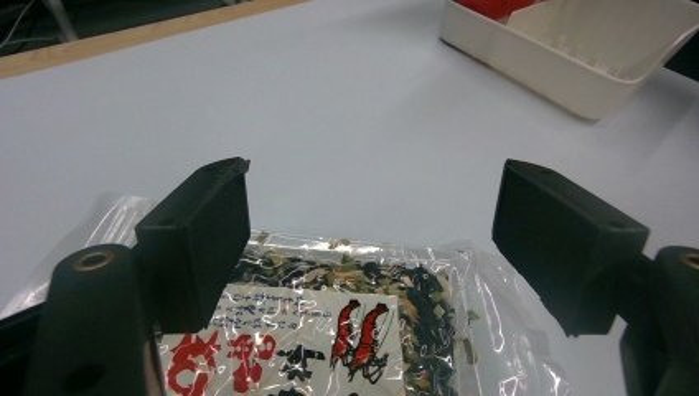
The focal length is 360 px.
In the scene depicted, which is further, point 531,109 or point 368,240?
point 531,109

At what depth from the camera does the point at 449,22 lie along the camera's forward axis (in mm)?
414

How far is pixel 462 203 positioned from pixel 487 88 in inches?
7.02

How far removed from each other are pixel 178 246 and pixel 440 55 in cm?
41.9

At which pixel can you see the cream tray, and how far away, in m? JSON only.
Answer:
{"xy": [577, 70], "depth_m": 0.337}

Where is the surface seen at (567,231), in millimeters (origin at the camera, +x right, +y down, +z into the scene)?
(50, 8, 81)

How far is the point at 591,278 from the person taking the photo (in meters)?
0.076

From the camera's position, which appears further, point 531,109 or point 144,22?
point 144,22

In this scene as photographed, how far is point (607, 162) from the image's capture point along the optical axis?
326 millimetres

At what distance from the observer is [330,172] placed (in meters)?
0.275

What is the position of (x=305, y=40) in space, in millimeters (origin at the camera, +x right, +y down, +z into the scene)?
(-48, -178, 404)

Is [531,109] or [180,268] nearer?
[180,268]

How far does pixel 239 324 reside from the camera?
0.180 meters

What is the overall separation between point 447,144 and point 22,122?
340mm

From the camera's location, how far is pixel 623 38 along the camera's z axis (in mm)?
406

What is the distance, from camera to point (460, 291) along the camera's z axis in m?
0.212

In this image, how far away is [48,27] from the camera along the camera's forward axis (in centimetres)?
147.4

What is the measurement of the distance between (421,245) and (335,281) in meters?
0.069
